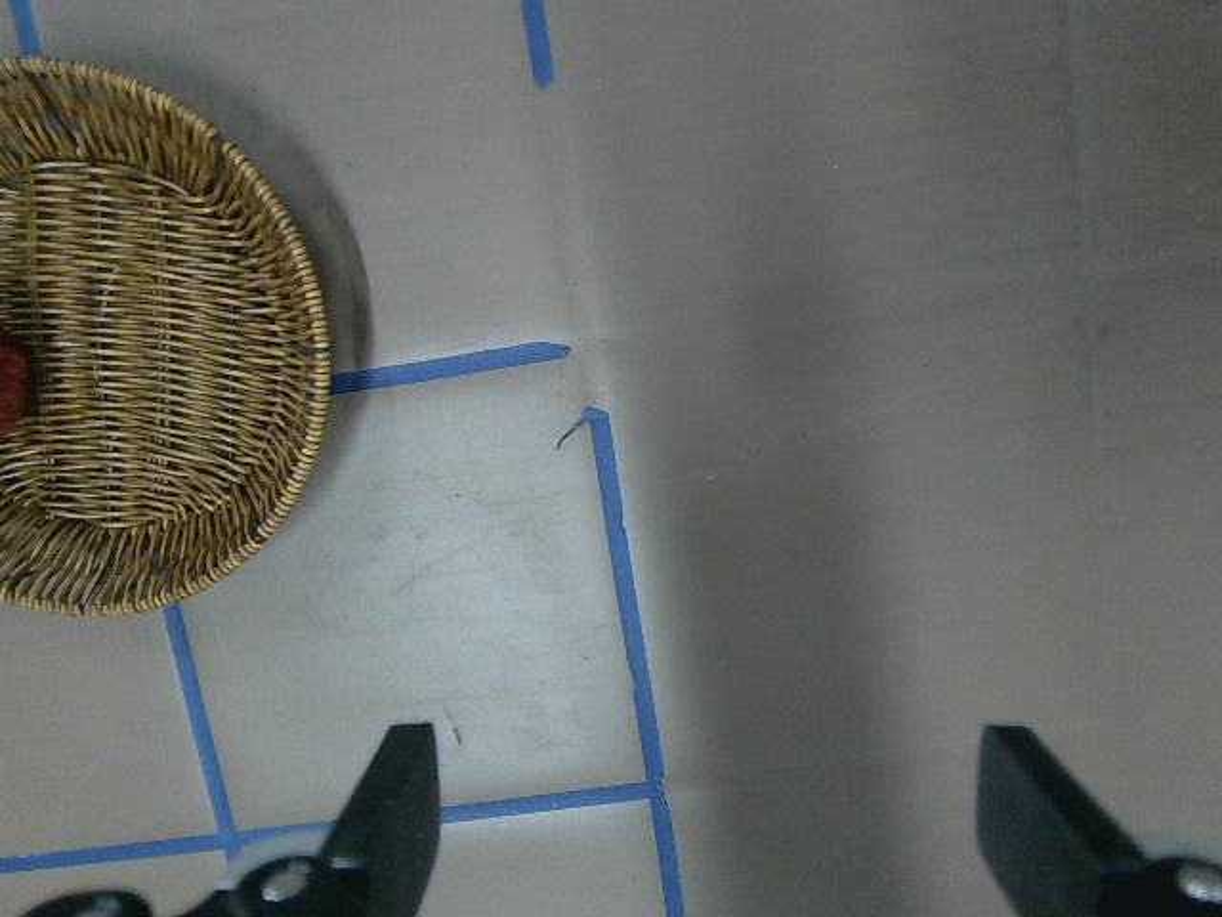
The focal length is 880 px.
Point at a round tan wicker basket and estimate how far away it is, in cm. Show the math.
Position in the image: (163, 300)
Edges: (165, 96), (165, 602)
Span in the image = 602 - 96 = 506 px
Real span: about 22.9 cm
Distance = focal length * real span / span in the image = 880 * 22.9 / 506 = 39.8 cm
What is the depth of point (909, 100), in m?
0.41
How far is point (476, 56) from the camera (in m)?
0.41
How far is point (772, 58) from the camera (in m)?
0.40
